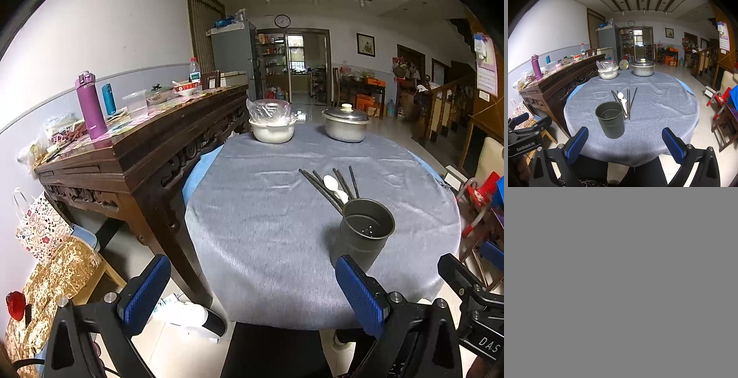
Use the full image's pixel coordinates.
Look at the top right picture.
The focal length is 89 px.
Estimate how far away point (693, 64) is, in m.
3.216
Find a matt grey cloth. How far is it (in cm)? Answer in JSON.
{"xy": [659, 109], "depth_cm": 37.8}
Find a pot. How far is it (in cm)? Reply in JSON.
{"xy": [643, 70], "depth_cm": 68.3}
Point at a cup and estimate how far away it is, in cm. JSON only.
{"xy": [611, 120], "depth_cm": 22.5}
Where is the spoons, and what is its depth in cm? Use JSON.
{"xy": [623, 99], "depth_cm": 45.8}
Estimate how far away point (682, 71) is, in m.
2.877
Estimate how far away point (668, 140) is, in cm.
8.8
